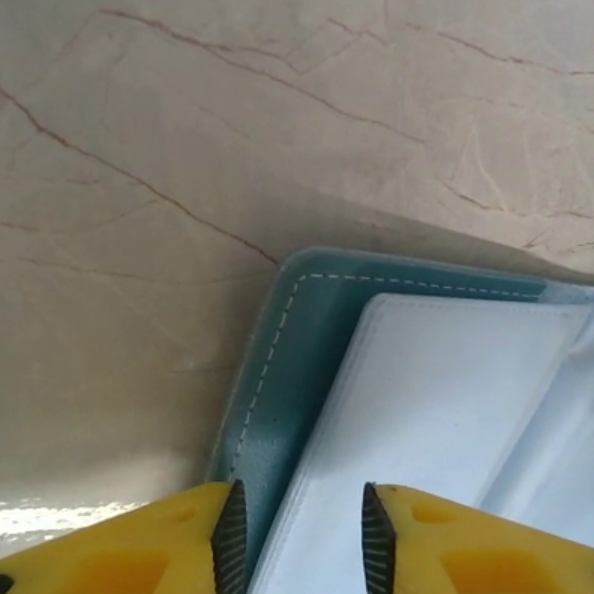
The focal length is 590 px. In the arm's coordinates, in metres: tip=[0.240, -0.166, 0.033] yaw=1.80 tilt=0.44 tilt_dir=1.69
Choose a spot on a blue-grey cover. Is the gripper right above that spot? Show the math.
Blue-grey cover: pixel (276, 380)
Where the gripper would land: (284, 479)
Error right in the picture ~ 0.000 m
Error up in the picture ~ 0.019 m
Picture right, in the arm's axes = (cos(yaw), sin(yaw)) = (cos(1.80), sin(1.80)) = (-0.227, 0.974)
Picture up, in the arm's axes = (-sin(yaw), cos(yaw)) = (-0.974, -0.227)
Move = error right * picture right + error up * picture up = 0.000 * (-0.227, 0.974) + 0.019 * (-0.974, -0.227) = (-0.019, -0.004) m
Target = tip + move = (0.240, -0.166) + (-0.019, -0.004) = (0.221, -0.170) m
Distance to move = sqrt((-0.019)**2 + (-0.004)**2) = 0.019 m
Lined up (within 0.02 m)? 0.019 < 0.02, so yes
